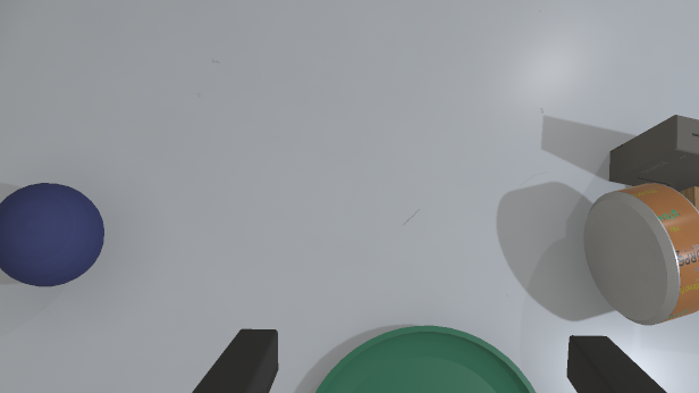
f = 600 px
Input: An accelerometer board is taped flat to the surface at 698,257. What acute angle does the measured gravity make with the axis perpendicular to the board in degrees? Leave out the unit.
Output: 13
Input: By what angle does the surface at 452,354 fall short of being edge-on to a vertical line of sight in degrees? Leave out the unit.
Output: 76
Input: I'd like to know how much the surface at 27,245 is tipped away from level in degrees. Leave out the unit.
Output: 23
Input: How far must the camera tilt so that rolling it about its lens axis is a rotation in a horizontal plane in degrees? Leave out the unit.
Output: 17
